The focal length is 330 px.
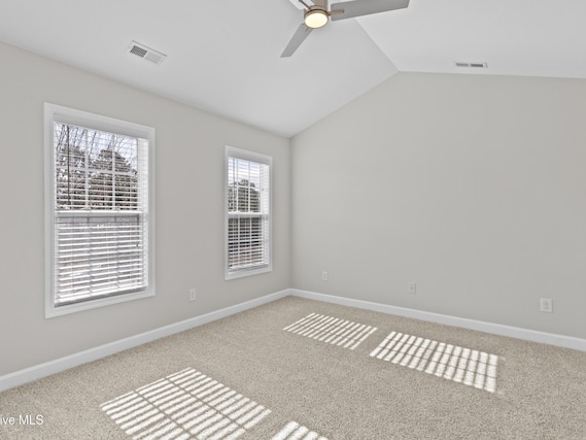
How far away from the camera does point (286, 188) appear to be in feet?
16.7

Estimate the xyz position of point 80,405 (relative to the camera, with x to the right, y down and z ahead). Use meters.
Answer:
(-1.39, 1.21, 2.11)

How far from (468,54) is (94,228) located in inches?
148

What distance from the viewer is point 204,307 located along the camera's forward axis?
12.5 ft

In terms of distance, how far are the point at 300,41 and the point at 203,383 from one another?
261cm

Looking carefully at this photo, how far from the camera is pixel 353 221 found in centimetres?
454

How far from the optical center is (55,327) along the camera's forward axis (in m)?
2.54

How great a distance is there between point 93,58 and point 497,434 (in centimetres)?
378

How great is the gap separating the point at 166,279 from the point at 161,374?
104cm

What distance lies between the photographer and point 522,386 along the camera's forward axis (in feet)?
8.13

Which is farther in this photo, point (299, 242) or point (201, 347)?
point (299, 242)

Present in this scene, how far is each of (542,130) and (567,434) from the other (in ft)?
8.72

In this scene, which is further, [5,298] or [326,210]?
[326,210]

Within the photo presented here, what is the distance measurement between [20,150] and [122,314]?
62.2 inches

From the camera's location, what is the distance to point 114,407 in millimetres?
2102

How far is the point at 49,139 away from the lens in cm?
250

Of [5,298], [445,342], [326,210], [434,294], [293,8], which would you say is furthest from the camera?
[326,210]

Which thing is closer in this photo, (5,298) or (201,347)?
(5,298)

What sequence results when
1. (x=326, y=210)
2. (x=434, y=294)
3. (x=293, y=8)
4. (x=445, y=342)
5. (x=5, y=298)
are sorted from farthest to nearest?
(x=326, y=210), (x=434, y=294), (x=445, y=342), (x=293, y=8), (x=5, y=298)

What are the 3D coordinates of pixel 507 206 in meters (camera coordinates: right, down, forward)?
(2.20, -0.14, 3.53)

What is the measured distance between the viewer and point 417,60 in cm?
362

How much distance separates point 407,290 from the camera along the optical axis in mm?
4146

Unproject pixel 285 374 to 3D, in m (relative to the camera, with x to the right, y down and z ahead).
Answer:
(-0.06, 1.22, 2.61)
